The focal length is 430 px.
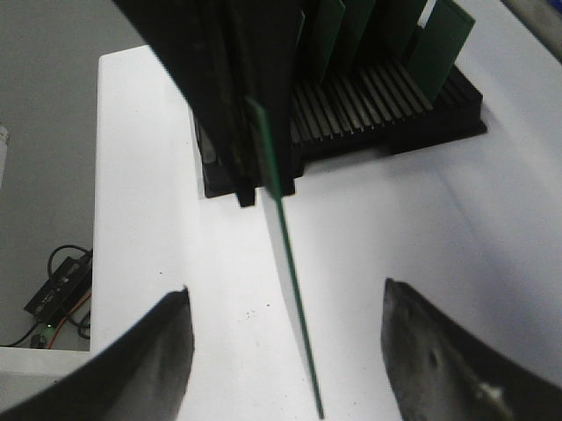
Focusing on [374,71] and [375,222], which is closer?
[375,222]

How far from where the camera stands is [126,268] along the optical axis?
36.7cm

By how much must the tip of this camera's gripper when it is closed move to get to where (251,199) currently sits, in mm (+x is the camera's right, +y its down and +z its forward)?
(-11, -32, 7)

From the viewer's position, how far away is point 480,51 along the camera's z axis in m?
0.47

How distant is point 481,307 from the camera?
1.032ft

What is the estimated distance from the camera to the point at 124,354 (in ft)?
0.27

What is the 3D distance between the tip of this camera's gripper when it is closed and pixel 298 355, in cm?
20.9

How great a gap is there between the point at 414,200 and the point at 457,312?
0.328 ft

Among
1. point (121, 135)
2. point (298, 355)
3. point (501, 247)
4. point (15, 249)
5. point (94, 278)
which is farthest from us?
point (15, 249)

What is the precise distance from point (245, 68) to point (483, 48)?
0.44 metres

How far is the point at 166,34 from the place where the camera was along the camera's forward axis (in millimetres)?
105

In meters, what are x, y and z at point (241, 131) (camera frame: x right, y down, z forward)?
(-0.010, -0.019, 0.118)

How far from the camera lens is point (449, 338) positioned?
83 millimetres

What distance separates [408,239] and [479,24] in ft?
0.96

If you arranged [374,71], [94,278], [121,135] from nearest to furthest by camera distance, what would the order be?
[94,278]
[374,71]
[121,135]

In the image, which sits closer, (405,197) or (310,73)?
(405,197)

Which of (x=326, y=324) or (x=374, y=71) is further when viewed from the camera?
(x=374, y=71)

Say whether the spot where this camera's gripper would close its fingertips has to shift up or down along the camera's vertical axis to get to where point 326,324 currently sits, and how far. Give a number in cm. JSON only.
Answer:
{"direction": "down", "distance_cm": 6.0}

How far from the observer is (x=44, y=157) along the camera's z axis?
1.53m

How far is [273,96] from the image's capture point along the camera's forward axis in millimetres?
115

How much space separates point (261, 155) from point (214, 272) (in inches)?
9.80

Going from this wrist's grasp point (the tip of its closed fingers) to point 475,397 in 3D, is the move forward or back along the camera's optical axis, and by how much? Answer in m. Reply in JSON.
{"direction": "back", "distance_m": 0.050}

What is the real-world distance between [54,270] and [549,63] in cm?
128.4

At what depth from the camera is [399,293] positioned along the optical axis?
0.10m

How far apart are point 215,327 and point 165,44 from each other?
0.26 m

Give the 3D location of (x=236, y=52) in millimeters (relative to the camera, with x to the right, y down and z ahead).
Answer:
(-11, -38, 112)

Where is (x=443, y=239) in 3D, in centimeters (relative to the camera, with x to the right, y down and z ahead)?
(13.2, 3.1, 34.7)
